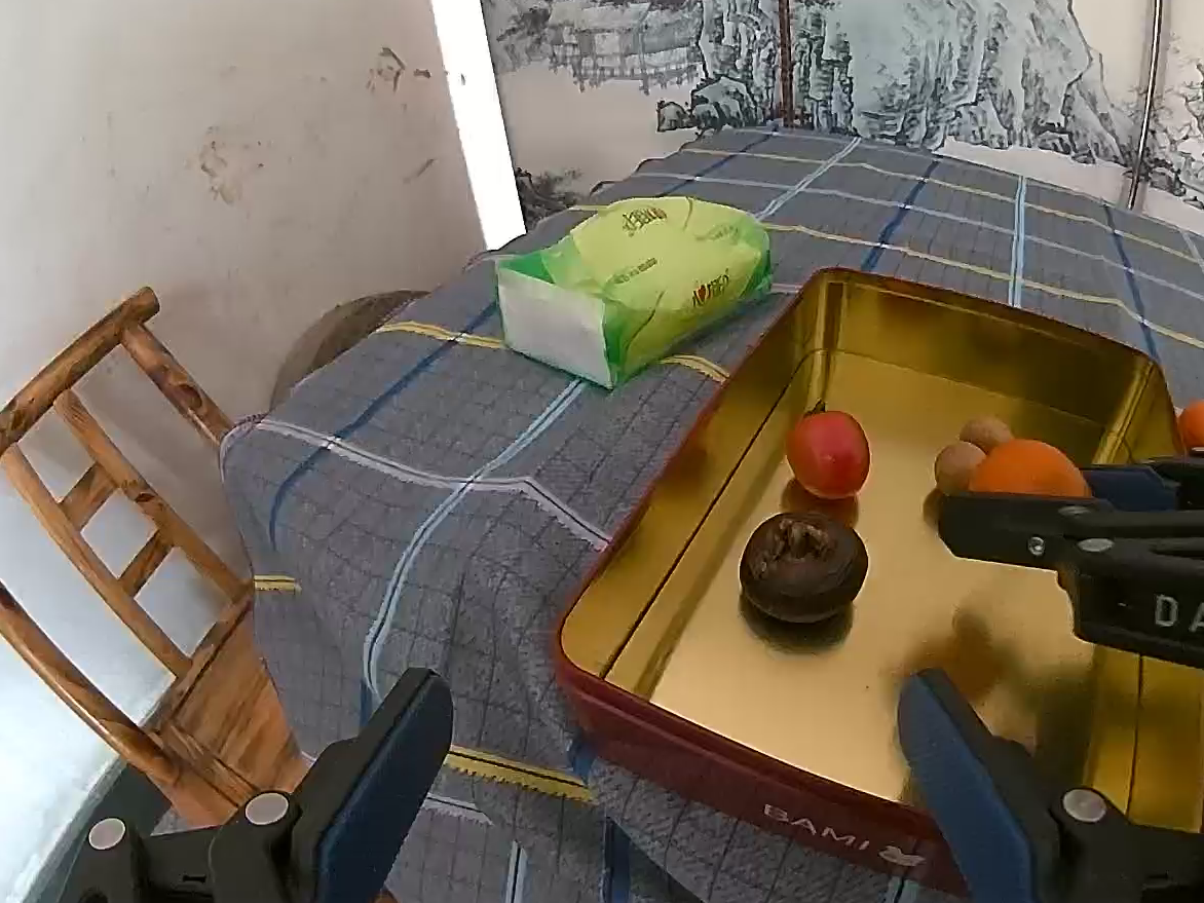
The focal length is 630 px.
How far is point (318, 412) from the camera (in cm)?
31.9
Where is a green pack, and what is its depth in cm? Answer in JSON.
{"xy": [642, 276], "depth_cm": 29.3}
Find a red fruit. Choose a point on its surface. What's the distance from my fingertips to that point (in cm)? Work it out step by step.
Where the fingertips would meet: pixel (674, 668), depth ≈ 13.1 cm
Red fruit: pixel (825, 448), depth ≈ 22.8 cm
Ahead = object depth - fingertip depth = 22.8 - 13.1 = 9.7 cm
Right of the fingertips ≈ 5.5 cm
Down from the fingertips ≈ -5.5 cm
Total distance = sqrt(ahead^2 + right^2 + down^2) = sqrt(9.7^2 + 5.5^2 + (-5.5)^2) = 12.4 cm
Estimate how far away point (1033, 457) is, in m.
0.16
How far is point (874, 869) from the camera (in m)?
0.15
